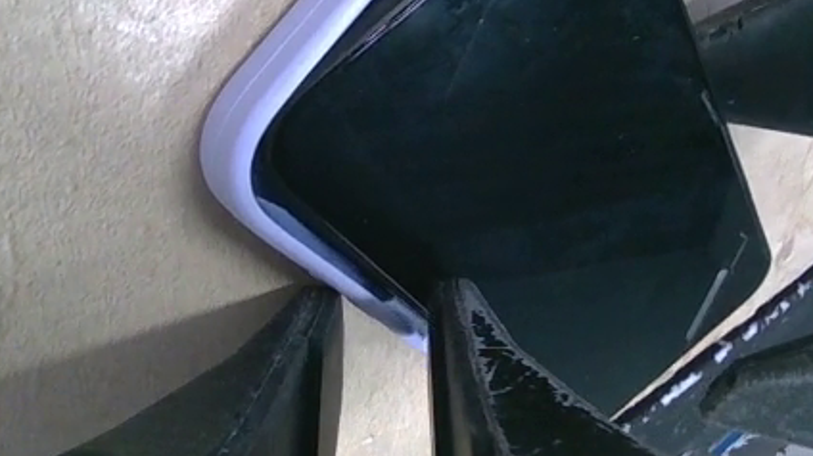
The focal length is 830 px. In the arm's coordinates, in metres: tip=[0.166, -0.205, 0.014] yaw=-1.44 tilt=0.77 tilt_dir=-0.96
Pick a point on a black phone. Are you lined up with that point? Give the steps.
Black phone: at (495, 144)
Going straight down, the gripper lands at: (389, 296)
Gap right in the image ≈ 0.017 m
Gap up in the image ≈ 0.029 m
Image right, in the arm's axes = (cos(yaw), sin(yaw)) = (cos(-1.44), sin(-1.44)) = (0.130, -0.991)
Image up, in the arm's axes = (-sin(yaw), cos(yaw)) = (0.991, 0.130)
Move = gap right × image right + gap up × image up = 0.017 × (0.130, -0.991) + 0.029 × (0.991, 0.130) = (0.031, -0.013) m
Goal = tip + move = (0.166, -0.205) + (0.031, -0.013) = (0.197, -0.218) m
Length of the move = √(0.031² + (-0.013)²) = 0.034 m
Lined up (within 0.02 m)? 0.034 ≥ 0.02, so no
